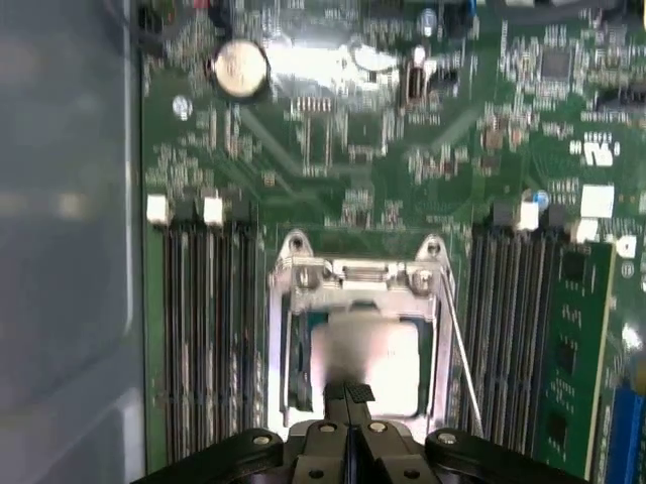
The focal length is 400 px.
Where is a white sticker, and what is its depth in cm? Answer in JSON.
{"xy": [598, 197], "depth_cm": 16.2}
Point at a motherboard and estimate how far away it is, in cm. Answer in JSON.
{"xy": [394, 191], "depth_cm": 16.2}
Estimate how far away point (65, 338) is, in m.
0.120
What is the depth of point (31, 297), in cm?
10.5
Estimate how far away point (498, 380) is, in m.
0.168
